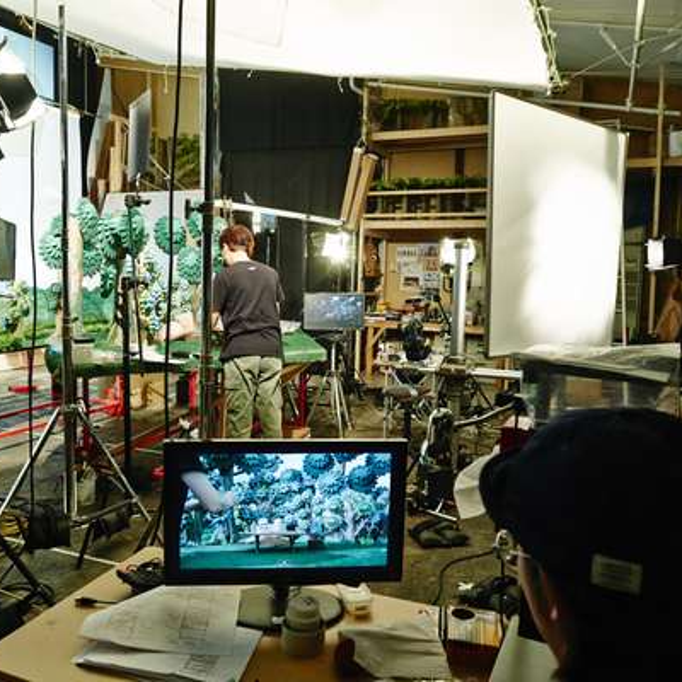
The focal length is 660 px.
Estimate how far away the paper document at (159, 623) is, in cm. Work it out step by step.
Endpoints: (80, 627), (238, 627)
Actual size ~ 31.3 cm
Apparent size = 238 - 80 = 158 px
Depth = focal length * actual size / apparent size = 660 * 31.3 / 158 = 130.7 cm
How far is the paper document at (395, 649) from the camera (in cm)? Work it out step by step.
Endpoints: (340, 638), (440, 639)
Actual size ~ 18.6 cm
Apparent size = sqrt((440 - 340)**2 + (639 - 638)**2) = 100 px
Depth = focal length * actual size / apparent size = 660 * 18.6 / 100 = 122.8 cm
